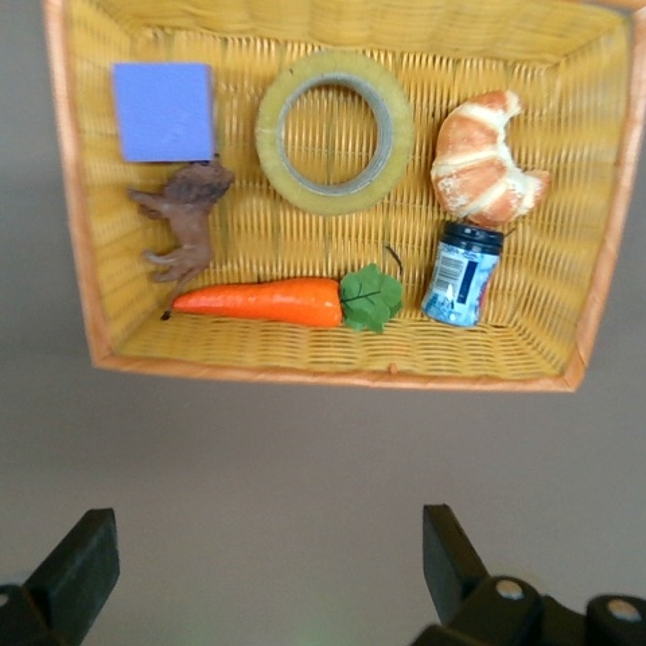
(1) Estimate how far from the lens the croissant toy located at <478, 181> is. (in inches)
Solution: It's about 14.9 in away.
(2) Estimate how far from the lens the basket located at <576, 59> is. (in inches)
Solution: It's about 14.7 in away.
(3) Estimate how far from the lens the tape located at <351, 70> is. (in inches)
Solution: It's about 13.9 in away.
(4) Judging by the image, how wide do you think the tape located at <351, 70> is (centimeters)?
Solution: Approximately 11.1 cm.
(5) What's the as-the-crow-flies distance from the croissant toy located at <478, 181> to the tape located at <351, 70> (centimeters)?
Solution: Best guess: 12.0 cm.
